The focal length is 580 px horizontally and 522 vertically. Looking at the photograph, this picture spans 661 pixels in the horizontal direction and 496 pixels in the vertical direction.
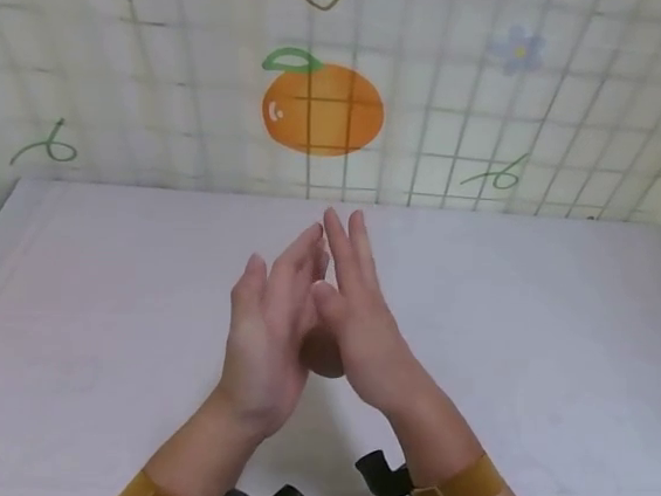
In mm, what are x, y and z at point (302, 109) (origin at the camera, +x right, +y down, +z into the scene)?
(-35, -201, 766)

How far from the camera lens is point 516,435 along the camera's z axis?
0.644 metres

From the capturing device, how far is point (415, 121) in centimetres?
76.9

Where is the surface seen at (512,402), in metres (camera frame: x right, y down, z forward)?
(0.226, 0.214, 0.705)

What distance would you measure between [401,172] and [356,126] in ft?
0.372

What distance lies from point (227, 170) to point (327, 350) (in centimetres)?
48.2

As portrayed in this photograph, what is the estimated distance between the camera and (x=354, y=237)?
20.58 inches

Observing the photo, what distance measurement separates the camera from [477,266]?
0.882 meters

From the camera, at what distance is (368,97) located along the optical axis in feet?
2.448

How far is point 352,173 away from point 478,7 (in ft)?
1.076

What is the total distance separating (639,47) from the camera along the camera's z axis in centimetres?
63.0

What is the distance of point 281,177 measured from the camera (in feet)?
2.896

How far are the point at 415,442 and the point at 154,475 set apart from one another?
180 mm

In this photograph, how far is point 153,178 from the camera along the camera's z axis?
2.972 ft

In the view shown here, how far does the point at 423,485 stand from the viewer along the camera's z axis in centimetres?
44.2

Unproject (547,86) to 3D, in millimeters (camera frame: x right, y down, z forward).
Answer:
(272, -227, 688)

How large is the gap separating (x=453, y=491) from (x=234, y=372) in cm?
18.4
